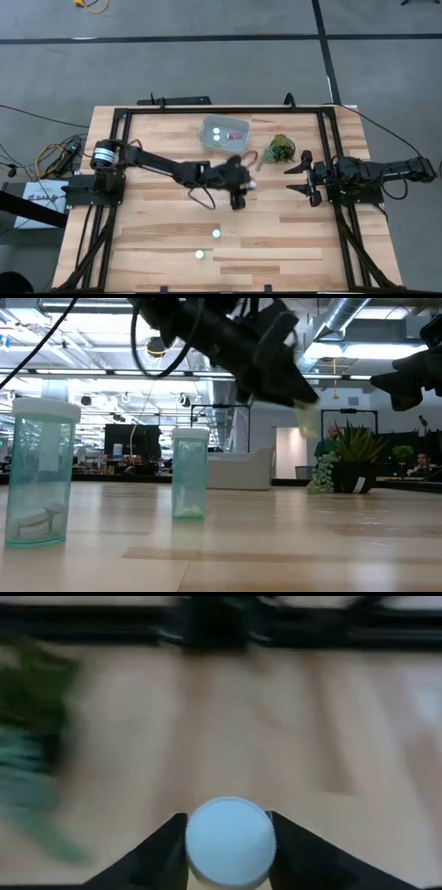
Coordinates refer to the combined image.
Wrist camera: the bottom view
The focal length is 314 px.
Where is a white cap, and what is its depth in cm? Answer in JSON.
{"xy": [230, 840], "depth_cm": 9.1}
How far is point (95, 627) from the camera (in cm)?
41.5
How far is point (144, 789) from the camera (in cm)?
27.1
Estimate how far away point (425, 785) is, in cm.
26.8
